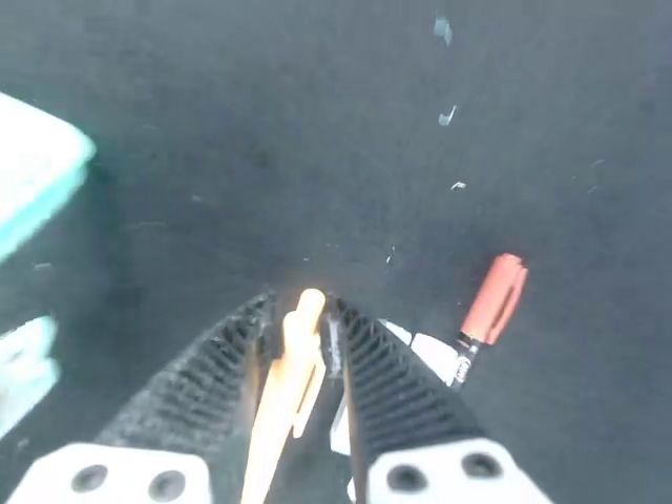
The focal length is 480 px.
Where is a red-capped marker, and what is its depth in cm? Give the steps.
Pixel: (492, 299)
Opposite edges: (467, 313), (502, 330)
Apparent size = √((502 − 467)² + (330 − 313)²) = 39 px
Physical size ≈ 1.7 cm
Distance = focal length × physical size ÷ apparent size = 480 × 1.7 ÷ 39 = 20.9 cm
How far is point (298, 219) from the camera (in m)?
0.213
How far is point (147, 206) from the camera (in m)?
0.207
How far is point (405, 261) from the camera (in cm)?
22.0
